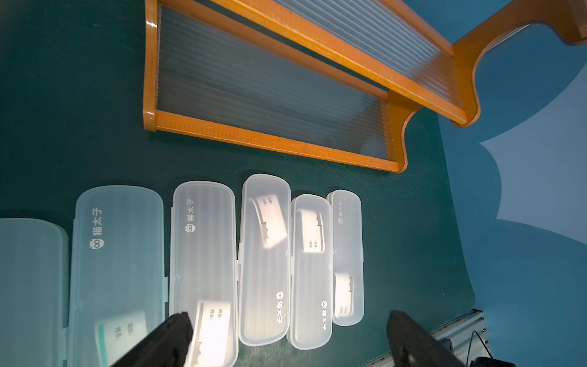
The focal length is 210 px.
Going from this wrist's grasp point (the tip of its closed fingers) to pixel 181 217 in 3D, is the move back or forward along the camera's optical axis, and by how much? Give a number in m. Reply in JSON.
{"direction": "forward", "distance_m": 0.143}

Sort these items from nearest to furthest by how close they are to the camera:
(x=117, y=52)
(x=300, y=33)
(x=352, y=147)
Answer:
(x=300, y=33) < (x=117, y=52) < (x=352, y=147)

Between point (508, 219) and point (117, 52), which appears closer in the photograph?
point (117, 52)

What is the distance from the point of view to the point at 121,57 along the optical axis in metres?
0.246

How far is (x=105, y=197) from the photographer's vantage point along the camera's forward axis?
0.207m

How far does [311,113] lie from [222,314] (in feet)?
1.050

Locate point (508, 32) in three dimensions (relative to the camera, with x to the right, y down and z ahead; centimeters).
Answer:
(33.0, -22.9, 31.1)

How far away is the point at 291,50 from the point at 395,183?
34.2 centimetres

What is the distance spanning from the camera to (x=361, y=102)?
441 mm

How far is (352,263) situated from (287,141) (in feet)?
0.738

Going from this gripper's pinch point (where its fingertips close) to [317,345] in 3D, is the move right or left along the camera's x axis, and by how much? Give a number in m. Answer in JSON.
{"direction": "right", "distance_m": 0.039}

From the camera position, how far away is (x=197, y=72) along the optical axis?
282 millimetres

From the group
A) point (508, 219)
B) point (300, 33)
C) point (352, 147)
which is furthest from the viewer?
point (508, 219)

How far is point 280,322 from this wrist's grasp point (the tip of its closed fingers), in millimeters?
215

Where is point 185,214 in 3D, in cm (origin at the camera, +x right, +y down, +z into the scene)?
(-12.3, 2.2, 24.0)

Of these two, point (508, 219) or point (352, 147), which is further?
point (508, 219)

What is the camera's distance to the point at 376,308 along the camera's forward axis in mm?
386

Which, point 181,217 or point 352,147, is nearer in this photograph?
point 181,217

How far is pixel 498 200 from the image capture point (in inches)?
21.64

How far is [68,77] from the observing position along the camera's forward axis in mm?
219

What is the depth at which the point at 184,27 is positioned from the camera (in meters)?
0.283

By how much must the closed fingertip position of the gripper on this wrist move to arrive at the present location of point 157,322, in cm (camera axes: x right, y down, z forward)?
(-13.9, 7.5, 11.9)

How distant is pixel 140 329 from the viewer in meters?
0.205

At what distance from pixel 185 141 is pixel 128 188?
0.273 feet

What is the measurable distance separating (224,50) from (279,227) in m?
0.259

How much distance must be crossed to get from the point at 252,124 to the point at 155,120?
0.410 feet

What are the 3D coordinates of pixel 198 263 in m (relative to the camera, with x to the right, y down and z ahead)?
(-0.108, 0.076, 0.240)
